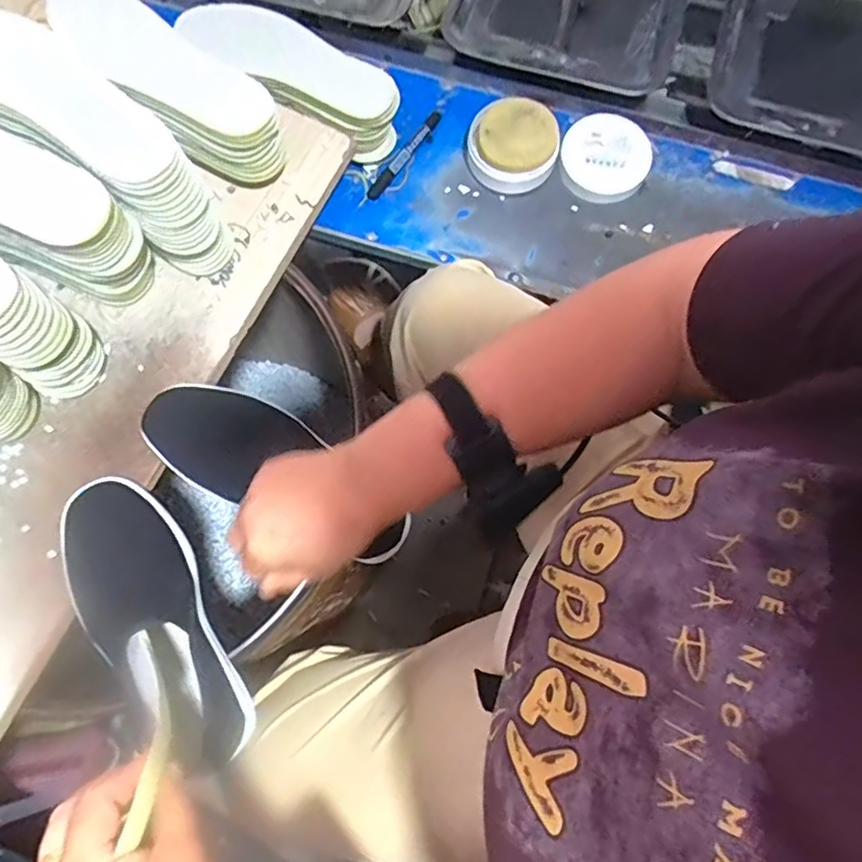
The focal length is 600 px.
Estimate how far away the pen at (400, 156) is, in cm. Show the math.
Opposite edges: (440, 111), (368, 199)
True span across the line of sight ≈ 13.7 cm
Apparent span = √((440 − 368)² + (199 − 111)²) = 114 px
Distance = focal length × true span ÷ apparent span = 600 × 13.7 ÷ 114 = 72.1 cm
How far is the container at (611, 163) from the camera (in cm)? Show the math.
Opposite edges: (559, 158), (653, 158)
True span across the line of sight ≈ 11.0 cm
Apparent span = 653 − 559 = 94 px
Distance = focal length × true span ÷ apparent span = 600 × 11.0 ÷ 94 = 70.2 cm
